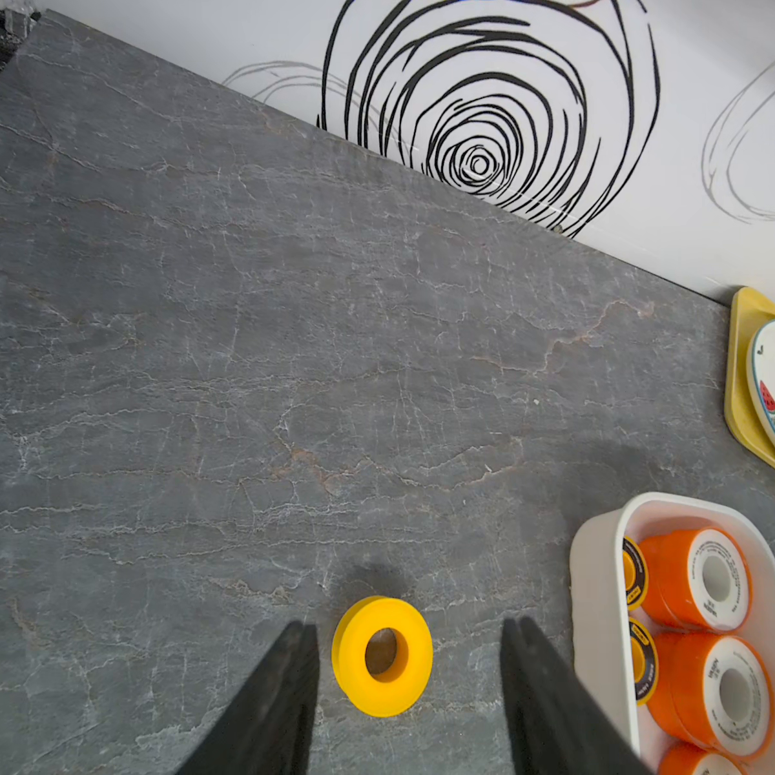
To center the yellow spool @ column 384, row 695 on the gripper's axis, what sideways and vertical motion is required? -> left 1.4 centimeters / down 16.9 centimeters
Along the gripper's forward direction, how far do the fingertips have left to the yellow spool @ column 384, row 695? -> 8.5 centimeters
